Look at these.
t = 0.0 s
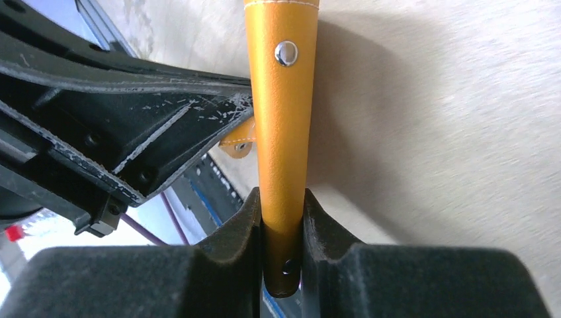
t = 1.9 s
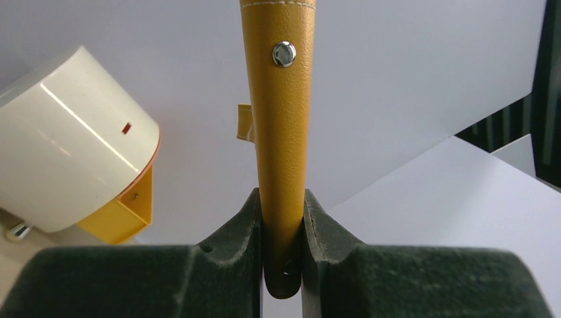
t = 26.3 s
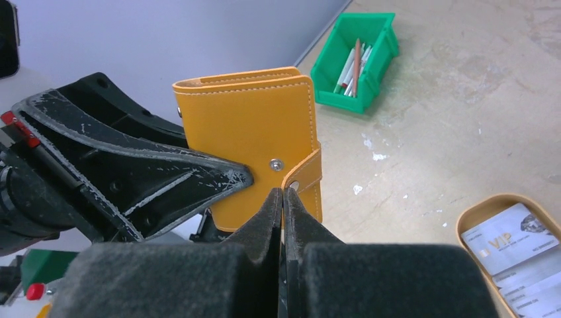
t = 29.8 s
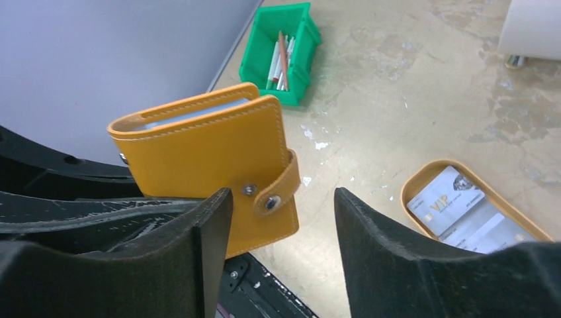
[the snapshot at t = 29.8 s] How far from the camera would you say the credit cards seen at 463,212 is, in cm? Approx. 39.3 cm.
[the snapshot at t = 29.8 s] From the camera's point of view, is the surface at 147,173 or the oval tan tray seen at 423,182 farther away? The oval tan tray seen at 423,182.
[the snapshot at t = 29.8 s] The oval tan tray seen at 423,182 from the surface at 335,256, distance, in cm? Approx. 18.6 cm.
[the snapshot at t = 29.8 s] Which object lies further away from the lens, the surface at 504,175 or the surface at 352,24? The surface at 352,24.
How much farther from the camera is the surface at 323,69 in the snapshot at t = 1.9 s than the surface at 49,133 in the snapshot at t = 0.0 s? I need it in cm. 55.3 cm.
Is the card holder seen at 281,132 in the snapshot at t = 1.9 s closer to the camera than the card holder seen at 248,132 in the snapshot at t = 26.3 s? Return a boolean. True
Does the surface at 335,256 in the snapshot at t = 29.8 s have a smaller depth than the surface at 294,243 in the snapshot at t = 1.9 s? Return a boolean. False
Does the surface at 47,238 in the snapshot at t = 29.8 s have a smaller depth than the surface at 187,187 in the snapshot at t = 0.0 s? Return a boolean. True
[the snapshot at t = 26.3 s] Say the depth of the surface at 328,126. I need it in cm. Approx. 60.6 cm.
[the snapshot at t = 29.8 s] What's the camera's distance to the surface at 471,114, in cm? Approx. 43.0 cm.
